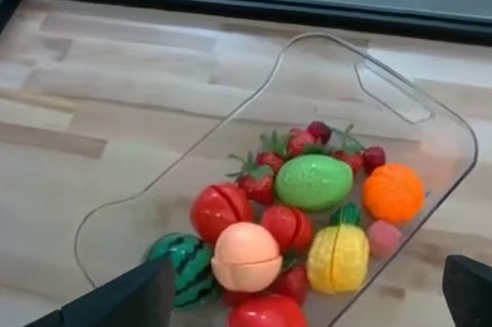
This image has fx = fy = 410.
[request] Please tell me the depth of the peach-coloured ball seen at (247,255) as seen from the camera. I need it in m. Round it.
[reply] I'd estimate 0.29 m.
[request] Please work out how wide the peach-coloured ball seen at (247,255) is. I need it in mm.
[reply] It measures about 51 mm.
